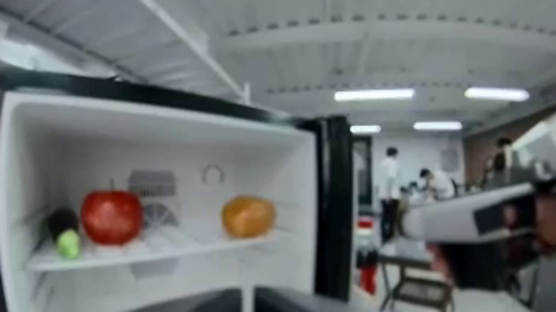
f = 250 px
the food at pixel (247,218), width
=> Approximately 7.7 centimeters.
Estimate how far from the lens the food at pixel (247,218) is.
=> Looks like 33.5 centimeters.
